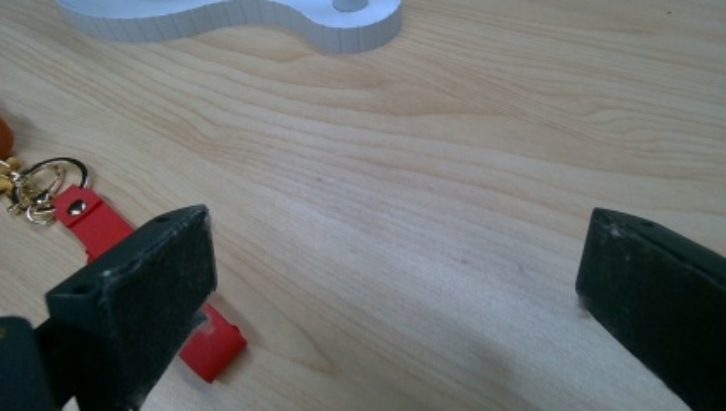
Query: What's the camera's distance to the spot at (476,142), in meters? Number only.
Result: 0.167
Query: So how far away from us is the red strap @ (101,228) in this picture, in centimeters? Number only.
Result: 14.5
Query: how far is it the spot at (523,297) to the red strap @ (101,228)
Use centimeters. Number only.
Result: 16.1
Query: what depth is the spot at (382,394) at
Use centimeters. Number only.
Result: 11.5
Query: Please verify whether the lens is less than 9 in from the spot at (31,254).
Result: yes
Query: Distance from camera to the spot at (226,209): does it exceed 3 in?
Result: yes
